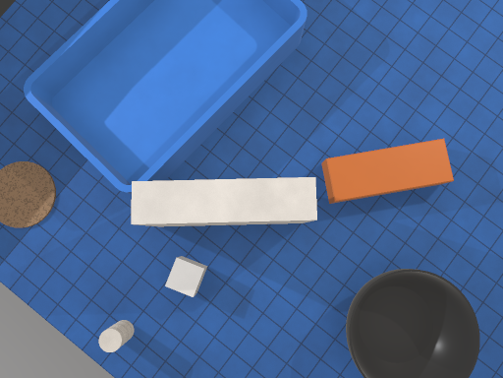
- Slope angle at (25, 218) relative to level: 0°
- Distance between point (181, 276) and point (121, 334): 9.5 centimetres
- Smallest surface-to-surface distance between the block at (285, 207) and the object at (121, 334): 12.7 centimetres
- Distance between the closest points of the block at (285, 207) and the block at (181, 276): 3.9 centimetres
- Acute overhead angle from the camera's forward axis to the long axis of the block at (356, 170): 81°
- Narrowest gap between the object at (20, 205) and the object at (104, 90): 5.8 centimetres
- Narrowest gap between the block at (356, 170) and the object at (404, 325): 9.3 centimetres
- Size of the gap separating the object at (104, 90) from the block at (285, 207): 0.7 centimetres
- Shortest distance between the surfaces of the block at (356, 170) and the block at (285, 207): 3.4 centimetres
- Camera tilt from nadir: 6°
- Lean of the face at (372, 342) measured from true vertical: 90°
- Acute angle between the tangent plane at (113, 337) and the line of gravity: 89°
